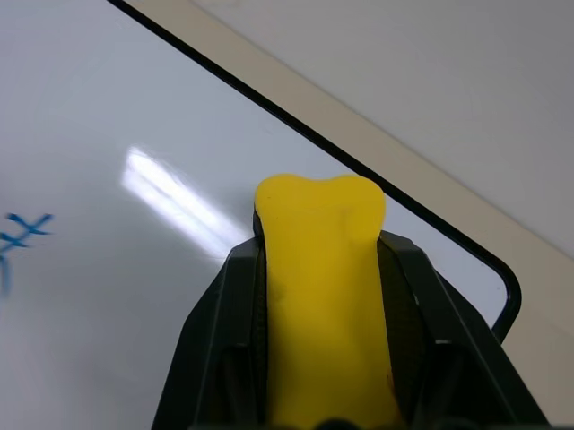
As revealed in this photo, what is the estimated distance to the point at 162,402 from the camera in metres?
0.057

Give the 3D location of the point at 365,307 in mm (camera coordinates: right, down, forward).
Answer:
(20, 22, 85)

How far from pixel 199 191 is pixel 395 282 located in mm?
72

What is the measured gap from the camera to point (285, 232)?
9.2 cm

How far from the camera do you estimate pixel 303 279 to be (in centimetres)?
8.6

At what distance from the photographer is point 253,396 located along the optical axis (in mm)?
64

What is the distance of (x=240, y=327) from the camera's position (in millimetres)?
63

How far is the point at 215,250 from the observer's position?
4.54 inches

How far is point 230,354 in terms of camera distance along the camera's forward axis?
0.060m

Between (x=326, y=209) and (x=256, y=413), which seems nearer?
(x=256, y=413)

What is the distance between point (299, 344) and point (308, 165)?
67mm

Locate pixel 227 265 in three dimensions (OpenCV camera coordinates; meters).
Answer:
(-0.013, 0.012, 0.081)

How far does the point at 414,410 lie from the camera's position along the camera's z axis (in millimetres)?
66

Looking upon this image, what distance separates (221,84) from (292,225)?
0.238 feet

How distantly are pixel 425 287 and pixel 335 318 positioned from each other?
0.023 meters

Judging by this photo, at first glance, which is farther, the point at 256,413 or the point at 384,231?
the point at 384,231

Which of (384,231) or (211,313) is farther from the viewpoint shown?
(384,231)

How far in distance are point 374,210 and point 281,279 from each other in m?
0.033

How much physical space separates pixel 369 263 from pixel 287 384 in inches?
1.38

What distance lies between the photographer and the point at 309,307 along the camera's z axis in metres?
0.083

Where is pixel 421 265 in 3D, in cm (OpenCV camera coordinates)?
(3.0, 1.1, 7.7)
